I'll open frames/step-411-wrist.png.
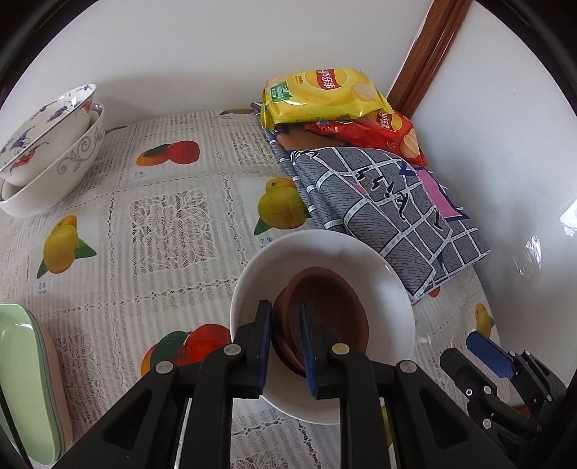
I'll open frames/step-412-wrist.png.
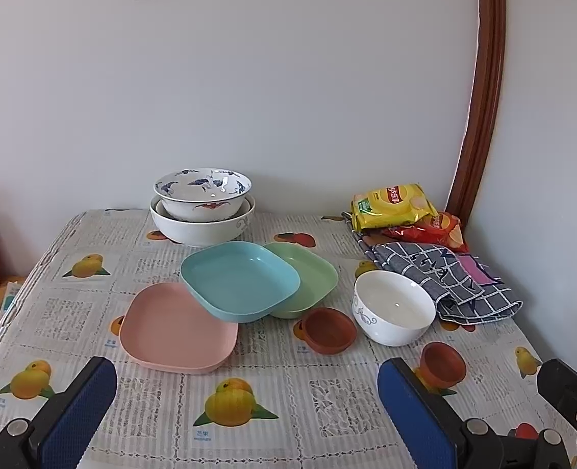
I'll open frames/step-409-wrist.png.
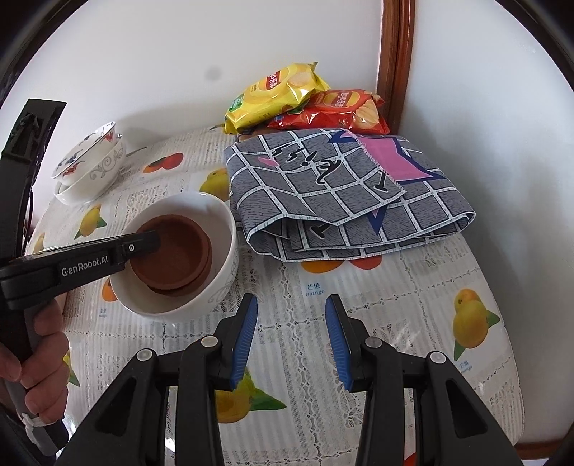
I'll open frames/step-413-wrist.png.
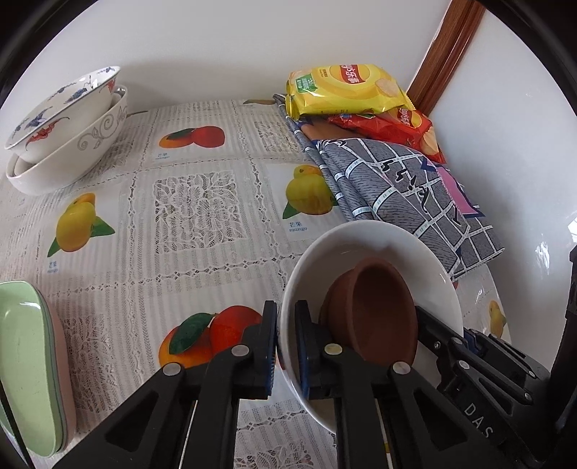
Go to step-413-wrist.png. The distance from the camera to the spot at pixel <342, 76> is 24.1 cm.
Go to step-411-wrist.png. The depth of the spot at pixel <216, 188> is 21.5 cm.
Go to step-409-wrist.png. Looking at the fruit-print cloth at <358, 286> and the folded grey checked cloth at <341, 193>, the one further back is the folded grey checked cloth.
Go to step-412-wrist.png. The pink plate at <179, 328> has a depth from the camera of 36.3 cm.
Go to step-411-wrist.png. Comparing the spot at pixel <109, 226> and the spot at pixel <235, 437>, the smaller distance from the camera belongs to the spot at pixel <235, 437>.
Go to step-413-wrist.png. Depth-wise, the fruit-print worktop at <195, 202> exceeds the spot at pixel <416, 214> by 2.7 cm.
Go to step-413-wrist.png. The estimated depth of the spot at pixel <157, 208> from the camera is 17.5 cm.
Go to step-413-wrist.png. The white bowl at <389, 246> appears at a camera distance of 13.1 cm.
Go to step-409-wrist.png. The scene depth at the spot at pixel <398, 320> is 17.2 cm.
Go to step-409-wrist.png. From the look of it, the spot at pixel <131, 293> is 14.3 cm from the camera.
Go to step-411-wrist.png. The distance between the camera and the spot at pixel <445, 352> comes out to 11.4 cm.
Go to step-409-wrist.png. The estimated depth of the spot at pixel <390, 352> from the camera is 6.9 cm.
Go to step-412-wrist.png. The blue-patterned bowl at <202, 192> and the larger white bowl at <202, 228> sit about 16.2 cm from each other.
